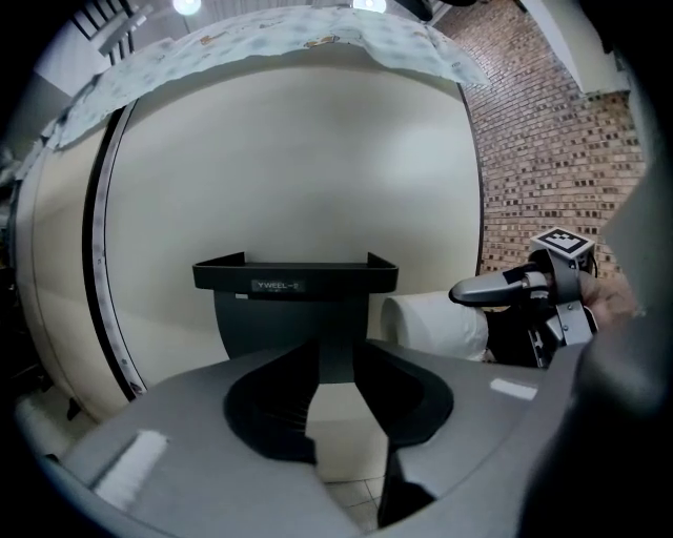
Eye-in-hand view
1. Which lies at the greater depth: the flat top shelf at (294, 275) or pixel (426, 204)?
pixel (426, 204)
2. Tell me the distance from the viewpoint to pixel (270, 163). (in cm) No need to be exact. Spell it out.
nineteen centimetres
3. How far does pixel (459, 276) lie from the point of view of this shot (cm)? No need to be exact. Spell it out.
twenty-four centimetres
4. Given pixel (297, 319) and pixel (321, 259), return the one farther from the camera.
pixel (321, 259)
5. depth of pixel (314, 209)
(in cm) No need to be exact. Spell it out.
twenty centimetres
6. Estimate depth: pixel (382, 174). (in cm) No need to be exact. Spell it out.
twenty centimetres
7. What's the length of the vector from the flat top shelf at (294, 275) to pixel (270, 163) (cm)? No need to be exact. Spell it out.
eighteen centimetres
